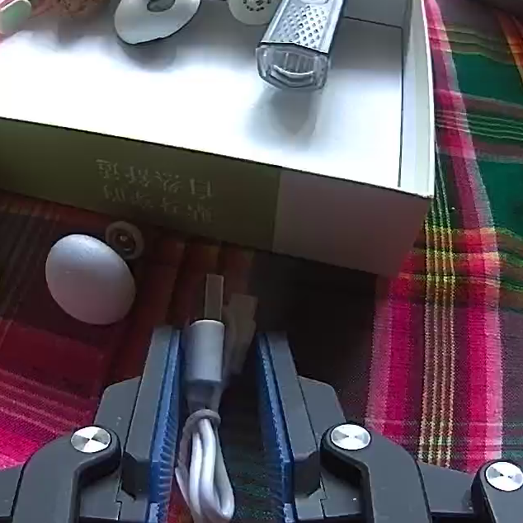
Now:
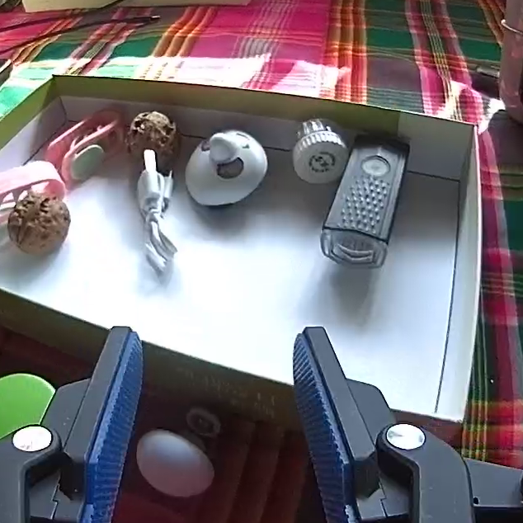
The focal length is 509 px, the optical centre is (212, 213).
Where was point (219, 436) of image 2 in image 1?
[143, 258]
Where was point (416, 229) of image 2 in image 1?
[359, 62]
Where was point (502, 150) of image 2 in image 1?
[449, 13]
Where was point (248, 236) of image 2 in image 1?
[179, 66]
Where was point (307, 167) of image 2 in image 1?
[241, 5]
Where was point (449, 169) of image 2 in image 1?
[391, 14]
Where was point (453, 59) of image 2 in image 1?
out of view
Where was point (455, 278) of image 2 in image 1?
[404, 108]
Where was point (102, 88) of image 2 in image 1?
out of view
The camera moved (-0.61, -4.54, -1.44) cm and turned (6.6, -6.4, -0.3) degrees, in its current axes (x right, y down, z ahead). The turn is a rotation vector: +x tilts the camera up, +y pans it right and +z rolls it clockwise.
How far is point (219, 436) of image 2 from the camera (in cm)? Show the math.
Match in image 1: (143, 258)
Lens distortion: too large to triangulate
Depth by eye ≈ 16.0 cm
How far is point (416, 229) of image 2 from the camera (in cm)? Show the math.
Match in image 1: (359, 62)
Lens distortion: too large to triangulate
Depth by eye ≈ 21.3 cm
